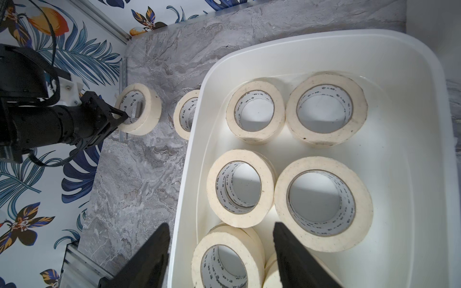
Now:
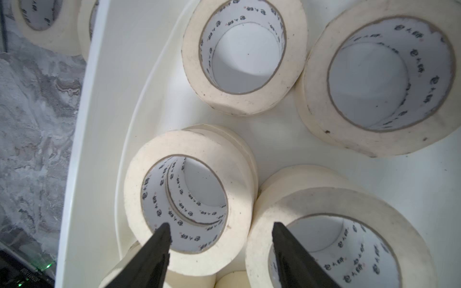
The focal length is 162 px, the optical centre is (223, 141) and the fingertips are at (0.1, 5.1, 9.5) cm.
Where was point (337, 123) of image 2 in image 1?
[308, 133]
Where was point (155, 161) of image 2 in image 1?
[222, 167]
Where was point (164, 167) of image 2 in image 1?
[224, 175]
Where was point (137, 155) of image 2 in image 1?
[212, 166]
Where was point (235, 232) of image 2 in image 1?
[267, 193]
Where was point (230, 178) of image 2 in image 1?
[259, 166]
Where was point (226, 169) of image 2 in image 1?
[256, 162]
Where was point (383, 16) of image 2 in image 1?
[312, 86]
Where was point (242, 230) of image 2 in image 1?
[270, 191]
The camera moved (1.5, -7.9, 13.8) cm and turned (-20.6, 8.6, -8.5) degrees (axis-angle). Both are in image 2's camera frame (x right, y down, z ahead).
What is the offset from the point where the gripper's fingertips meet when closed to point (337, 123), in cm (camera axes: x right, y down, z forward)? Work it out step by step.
In image 1: (308, 133)
Lens distortion: small
Without the rotation = (308, 133) rotated by (20.6, -8.6, 8.5) degrees = (288, 85)
Shift in x = 288 - 337 = -49 px
Pixels from centre = 288 - 223 = 65 px
Depth = (focal length * move right - pixels from centre * move ahead) / shift = (162 * 1.5 - 65 * 13.8) / (-49) = (243 - 897) / (-49) = -654 / (-49) = 13.3 cm
Right of the camera: about 9.5 cm
Down from the camera: about -1.4 cm
From the fingertips = (right, down, depth) - fingertips = (9.5, -1.4, 13.3) - (0.1, 5.1, 9.5) = (9.4, -6.5, 3.8) cm
If I closed now, would that point be between the fingertips? no
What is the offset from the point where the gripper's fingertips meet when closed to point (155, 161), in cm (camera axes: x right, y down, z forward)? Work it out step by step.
In image 1: (222, 167)
Lens distortion: small
Without the rotation = (222, 167) rotated by (20.6, -8.6, 8.5) degrees = (198, 106)
Shift in y = 106 - 161 = -55 px
Pixels from centre = 106 - 141 = -35 px
Depth = (focal length * move down - pixels from centre * move ahead) / shift = (162 * (-7.9) - (-35) * 13.8) / (-55) = (-1279.8 - (-483)) / (-55) = -796.8 / (-55) = 14.5 cm
Right of the camera = (x - centre x) * depth / focal length = (155 - 223) * 14.5 / 162 = -6.1 cm
Down from the camera = (y - centre y) * depth / focal length = (161 - 141) * 14.5 / 162 = 1.8 cm
From the fingertips = (right, down, depth) - fingertips = (-6.1, 1.8, 14.5) - (0.1, 5.1, 9.5) = (-6.2, -3.3, 5.0) cm
If I closed now, would that point be between the fingertips? no
